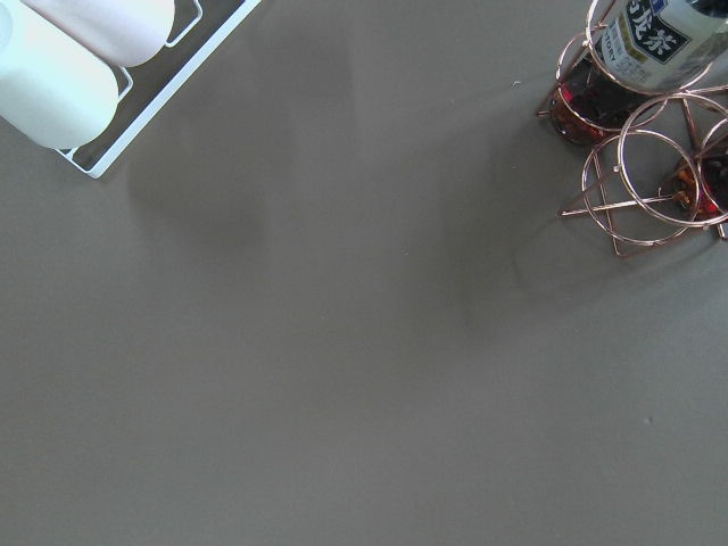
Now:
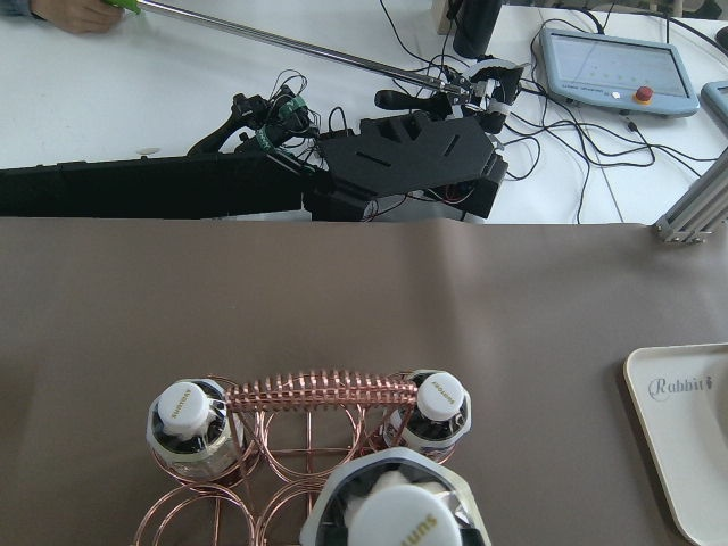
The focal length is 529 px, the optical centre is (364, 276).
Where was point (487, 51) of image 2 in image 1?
out of view
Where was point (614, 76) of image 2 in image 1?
out of view
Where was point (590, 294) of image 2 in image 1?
out of view
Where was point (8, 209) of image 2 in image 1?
out of view
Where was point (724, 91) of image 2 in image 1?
out of view
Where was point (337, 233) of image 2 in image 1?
out of view
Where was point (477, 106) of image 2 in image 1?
out of view
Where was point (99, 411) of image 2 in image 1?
[411, 57]
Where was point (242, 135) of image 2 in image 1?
out of view
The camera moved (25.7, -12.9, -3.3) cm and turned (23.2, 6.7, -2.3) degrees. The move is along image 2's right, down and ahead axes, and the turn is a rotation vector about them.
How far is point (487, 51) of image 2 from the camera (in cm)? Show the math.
In image 1: out of view, so can't triangulate
Depth by eye ≈ 109.0 cm
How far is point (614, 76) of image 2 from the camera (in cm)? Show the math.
In image 1: out of view, so can't triangulate
Depth by eye ≈ 103.9 cm
